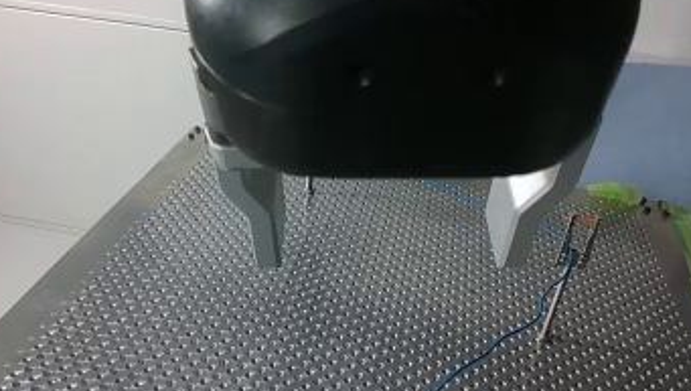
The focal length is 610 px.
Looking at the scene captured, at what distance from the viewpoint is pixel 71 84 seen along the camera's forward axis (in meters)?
1.657

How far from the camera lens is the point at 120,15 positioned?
1553 millimetres

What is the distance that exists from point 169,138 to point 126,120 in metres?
0.122

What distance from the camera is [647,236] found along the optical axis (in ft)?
3.042

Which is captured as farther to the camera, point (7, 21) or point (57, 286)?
point (7, 21)

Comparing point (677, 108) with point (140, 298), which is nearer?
point (140, 298)

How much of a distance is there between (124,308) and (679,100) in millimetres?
1158

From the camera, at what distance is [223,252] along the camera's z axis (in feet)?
2.619

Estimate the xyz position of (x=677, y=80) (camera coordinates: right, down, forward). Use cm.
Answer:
(70.8, -24.5, 133.9)

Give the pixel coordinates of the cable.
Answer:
(471, 361)

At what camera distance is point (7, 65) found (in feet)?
5.469

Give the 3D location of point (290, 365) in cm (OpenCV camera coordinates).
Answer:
(-5.7, 17.9, 63.6)

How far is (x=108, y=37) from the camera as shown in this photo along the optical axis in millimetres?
1568

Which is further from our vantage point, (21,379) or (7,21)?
(7,21)

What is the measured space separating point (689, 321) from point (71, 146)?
1591mm

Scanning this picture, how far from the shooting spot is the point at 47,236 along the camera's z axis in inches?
75.40

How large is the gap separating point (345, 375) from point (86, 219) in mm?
1492

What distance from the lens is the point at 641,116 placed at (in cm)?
125.8

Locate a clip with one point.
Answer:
(570, 268)
